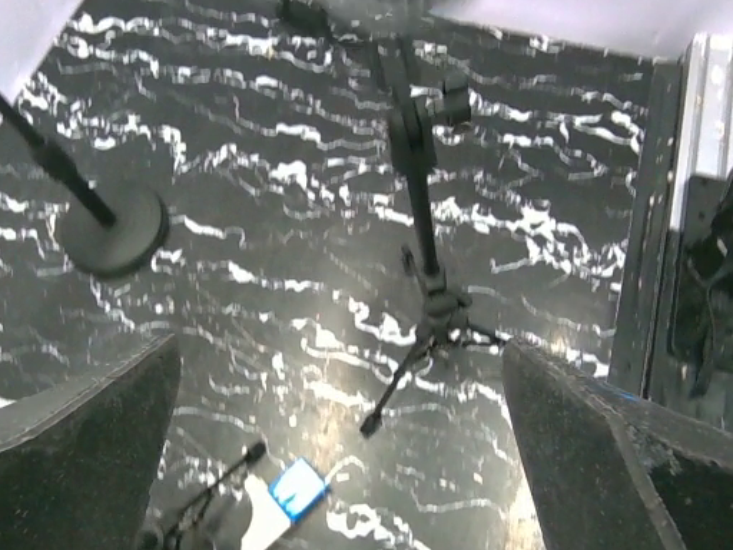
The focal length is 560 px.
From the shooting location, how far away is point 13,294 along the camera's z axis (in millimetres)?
549

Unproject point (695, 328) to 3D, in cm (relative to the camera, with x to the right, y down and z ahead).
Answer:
(30.1, 4.9, 51.9)

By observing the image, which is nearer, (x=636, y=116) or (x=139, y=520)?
(x=139, y=520)

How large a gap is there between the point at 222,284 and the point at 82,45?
1.260 feet

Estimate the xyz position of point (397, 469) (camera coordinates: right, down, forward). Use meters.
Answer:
(0.026, 0.166, 0.478)

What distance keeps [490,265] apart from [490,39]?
11.55 inches

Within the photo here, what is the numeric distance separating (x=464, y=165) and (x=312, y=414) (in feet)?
0.988

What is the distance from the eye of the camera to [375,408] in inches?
19.54

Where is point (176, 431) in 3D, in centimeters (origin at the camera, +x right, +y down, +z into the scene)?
(-17.0, 14.1, 49.5)

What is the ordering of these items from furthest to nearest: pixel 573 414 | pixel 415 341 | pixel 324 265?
pixel 324 265
pixel 415 341
pixel 573 414

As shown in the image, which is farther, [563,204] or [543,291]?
[563,204]

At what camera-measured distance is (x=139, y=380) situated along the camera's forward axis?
0.120 meters

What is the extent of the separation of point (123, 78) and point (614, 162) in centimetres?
56.5

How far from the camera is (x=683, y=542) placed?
0.072 meters

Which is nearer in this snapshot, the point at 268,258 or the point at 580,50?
the point at 268,258

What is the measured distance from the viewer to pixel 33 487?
7.8cm

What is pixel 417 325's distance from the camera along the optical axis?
525 mm

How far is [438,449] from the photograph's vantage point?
485 mm

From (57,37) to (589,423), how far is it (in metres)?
0.793

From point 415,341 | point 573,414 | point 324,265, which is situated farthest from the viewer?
point 324,265

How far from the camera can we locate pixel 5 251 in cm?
56.9

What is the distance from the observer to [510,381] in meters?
0.146

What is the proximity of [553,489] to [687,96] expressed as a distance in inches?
25.60
